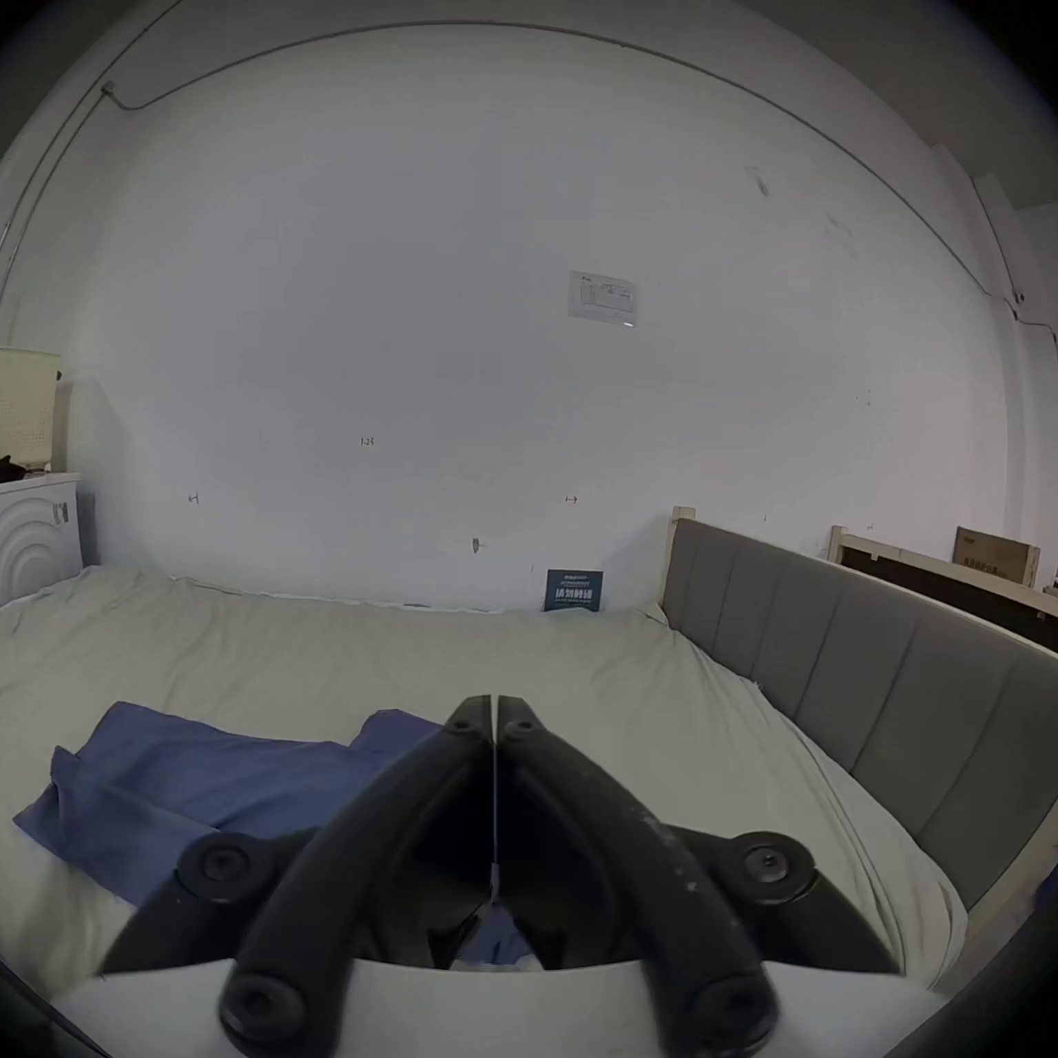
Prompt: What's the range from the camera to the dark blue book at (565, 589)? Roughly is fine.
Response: 119cm

